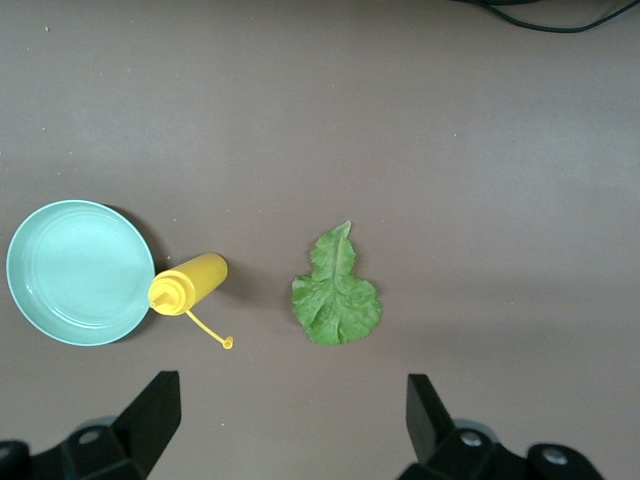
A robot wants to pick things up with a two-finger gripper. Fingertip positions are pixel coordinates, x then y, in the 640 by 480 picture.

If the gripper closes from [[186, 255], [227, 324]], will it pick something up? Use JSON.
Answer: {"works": false, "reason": "slips"}

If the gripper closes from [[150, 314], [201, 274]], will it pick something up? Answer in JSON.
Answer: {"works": true}

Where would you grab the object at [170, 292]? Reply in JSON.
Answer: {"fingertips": [[133, 279], [212, 308]]}

